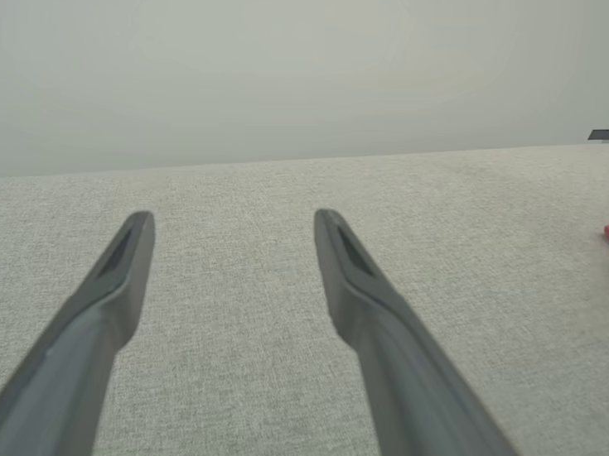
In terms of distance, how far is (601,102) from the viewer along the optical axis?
0.76 m

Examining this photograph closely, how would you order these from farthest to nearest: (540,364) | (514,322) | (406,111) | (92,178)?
(406,111), (92,178), (514,322), (540,364)

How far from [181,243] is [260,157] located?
1.285 feet

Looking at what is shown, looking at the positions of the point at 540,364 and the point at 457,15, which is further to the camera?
the point at 457,15

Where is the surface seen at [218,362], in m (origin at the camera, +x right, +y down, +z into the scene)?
(-0.043, 0.068, 0.204)

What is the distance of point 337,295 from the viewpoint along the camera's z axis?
8.8cm

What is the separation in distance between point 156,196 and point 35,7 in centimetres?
33.7

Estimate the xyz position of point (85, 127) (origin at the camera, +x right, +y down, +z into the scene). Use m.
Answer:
(-0.314, -0.147, 0.527)

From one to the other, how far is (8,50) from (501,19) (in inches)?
26.88

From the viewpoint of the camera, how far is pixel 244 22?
19.92 inches

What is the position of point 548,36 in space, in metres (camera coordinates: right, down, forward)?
(0.360, -0.288, 0.651)

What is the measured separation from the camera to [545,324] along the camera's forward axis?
10.46 inches

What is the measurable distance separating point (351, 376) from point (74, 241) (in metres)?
0.20

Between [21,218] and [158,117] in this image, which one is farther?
[158,117]

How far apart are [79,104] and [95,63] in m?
0.07

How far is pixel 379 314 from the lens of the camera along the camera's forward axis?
0.08 meters

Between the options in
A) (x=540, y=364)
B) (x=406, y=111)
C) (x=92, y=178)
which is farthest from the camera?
(x=406, y=111)

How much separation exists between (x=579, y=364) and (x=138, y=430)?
0.745 ft

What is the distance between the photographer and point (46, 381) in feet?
0.19

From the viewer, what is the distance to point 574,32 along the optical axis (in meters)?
0.66

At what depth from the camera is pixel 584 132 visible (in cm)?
79.7

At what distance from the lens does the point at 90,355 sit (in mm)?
64

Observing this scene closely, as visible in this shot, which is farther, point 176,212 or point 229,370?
point 176,212
